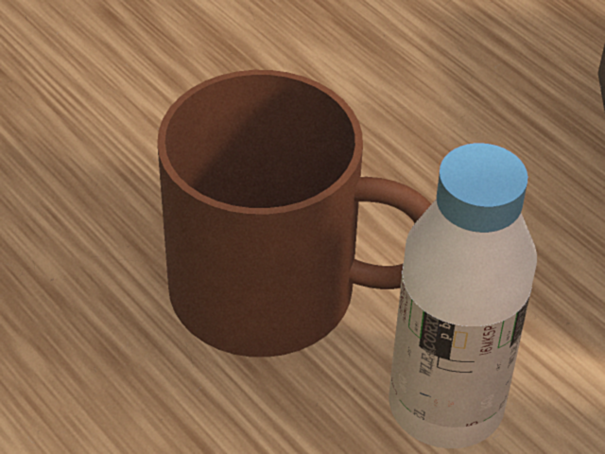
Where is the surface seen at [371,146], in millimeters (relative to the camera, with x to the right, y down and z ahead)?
(33, -38, 686)

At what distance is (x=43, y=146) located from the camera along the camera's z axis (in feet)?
2.24

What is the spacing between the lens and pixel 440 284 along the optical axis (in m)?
0.51

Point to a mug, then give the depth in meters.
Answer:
(273, 253), 0.553 meters

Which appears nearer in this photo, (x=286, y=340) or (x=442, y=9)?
(x=286, y=340)

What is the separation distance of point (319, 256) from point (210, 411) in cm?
7.9

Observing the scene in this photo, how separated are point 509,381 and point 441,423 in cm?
3.1

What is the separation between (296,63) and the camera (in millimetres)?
724

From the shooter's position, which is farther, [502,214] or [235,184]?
[235,184]

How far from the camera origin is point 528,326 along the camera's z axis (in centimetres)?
61.5

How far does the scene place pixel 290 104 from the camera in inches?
23.49

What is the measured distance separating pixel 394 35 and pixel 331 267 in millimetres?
202

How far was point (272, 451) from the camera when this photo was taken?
570mm

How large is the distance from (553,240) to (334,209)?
140 mm

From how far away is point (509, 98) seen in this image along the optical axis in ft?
2.33

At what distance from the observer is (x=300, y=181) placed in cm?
62.8

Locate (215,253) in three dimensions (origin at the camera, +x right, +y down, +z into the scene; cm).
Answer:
(-3.4, 1.0, 55.8)

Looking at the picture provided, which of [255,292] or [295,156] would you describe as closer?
[255,292]
